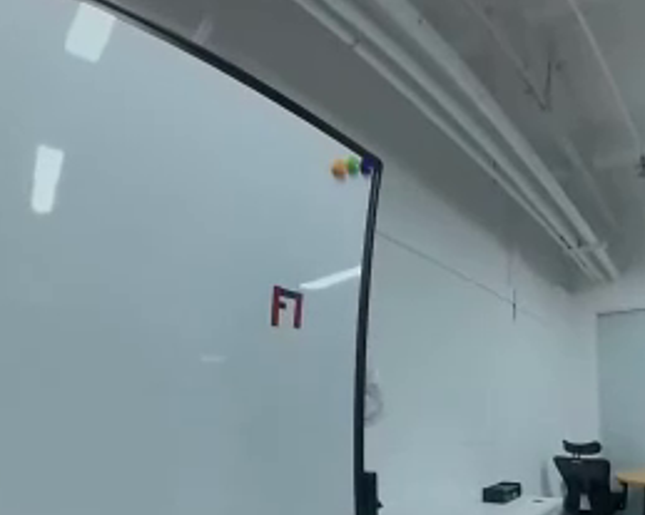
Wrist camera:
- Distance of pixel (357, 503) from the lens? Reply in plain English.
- It's roughly 54cm from the lens.
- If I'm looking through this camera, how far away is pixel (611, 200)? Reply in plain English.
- The camera is 326cm from pixel (611, 200).
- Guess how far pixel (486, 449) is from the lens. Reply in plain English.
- I'd say 206cm.
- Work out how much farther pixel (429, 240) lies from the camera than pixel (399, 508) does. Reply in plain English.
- 72cm.
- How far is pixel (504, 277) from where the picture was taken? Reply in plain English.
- Maybe 271cm.
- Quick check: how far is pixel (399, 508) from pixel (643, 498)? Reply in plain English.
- roughly 239cm
